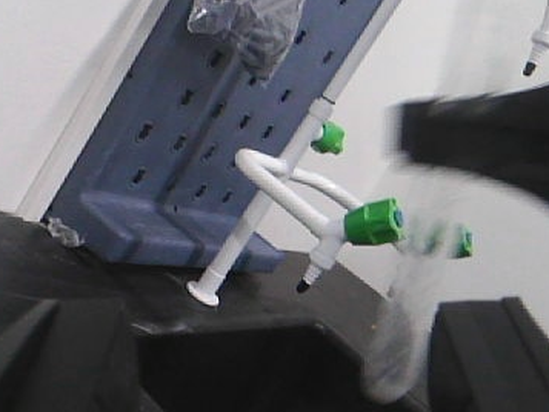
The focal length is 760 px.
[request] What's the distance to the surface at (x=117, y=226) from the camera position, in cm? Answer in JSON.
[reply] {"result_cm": 80.8}
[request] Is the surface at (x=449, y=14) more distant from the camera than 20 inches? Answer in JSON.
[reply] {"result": true}
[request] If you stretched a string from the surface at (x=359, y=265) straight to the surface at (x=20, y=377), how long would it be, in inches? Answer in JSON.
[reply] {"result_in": 57.6}
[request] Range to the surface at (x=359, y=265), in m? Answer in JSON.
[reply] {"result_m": 1.542}
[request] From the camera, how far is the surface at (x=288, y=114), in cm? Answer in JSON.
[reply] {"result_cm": 107.0}
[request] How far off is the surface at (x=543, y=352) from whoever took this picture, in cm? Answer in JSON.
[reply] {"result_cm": 10.3}
